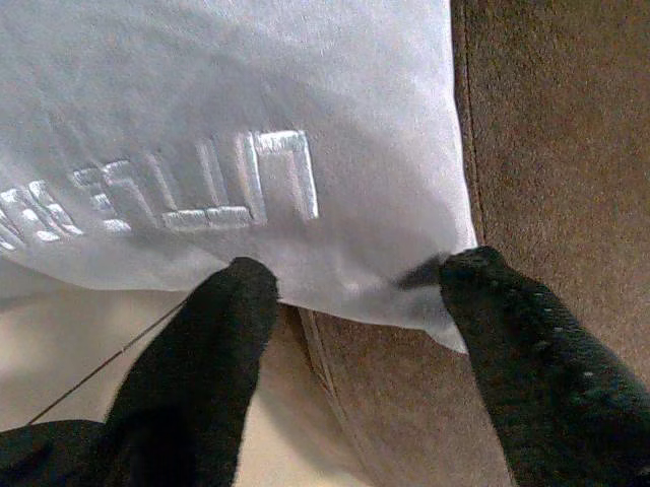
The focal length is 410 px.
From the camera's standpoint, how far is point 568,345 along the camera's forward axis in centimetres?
6.4

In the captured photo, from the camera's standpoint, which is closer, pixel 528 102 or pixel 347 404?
pixel 528 102

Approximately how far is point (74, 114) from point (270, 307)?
0.080 m

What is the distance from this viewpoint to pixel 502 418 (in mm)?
74

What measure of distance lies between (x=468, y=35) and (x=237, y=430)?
0.157 m

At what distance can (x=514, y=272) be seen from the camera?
8.5cm

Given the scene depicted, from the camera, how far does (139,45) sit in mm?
97

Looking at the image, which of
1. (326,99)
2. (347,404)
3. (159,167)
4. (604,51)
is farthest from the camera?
(347,404)

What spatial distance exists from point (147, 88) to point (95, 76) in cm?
1.6

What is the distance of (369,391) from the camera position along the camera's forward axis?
267 millimetres

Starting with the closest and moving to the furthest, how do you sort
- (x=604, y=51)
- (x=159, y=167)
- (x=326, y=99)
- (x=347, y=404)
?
(x=326, y=99) < (x=159, y=167) < (x=604, y=51) < (x=347, y=404)

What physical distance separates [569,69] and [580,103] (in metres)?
0.013

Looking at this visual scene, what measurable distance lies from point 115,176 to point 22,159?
41 millimetres

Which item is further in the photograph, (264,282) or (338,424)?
(338,424)

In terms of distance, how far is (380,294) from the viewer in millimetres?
117

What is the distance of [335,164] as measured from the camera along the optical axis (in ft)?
0.322

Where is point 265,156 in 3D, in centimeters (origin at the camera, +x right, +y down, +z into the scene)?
(-1.3, -2.0, 10.1)

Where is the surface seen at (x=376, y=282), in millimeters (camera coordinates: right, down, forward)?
(16, 12, 116)

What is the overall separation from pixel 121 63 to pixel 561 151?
5.82 inches

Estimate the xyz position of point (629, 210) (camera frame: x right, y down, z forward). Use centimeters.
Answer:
(11.9, -1.2, 15.8)

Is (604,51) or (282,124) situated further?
(604,51)

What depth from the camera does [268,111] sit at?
0.094m

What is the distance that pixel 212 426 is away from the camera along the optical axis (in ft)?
0.204
